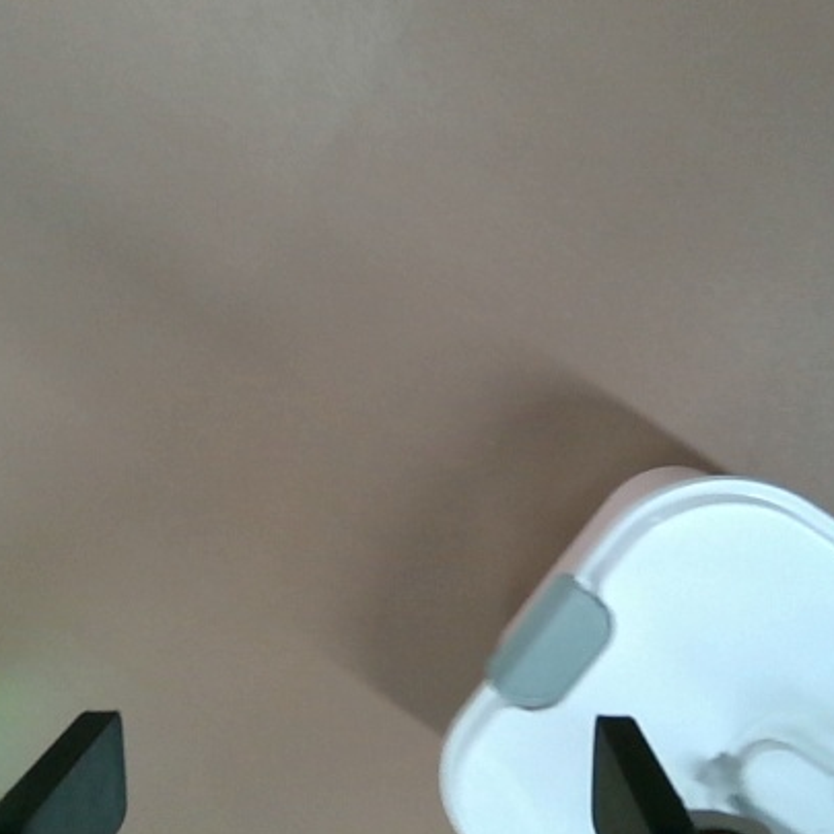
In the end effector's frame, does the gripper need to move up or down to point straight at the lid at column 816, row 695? Shift down.
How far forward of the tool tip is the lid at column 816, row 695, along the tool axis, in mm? Close to 188 mm.
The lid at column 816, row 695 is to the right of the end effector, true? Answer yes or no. Yes.
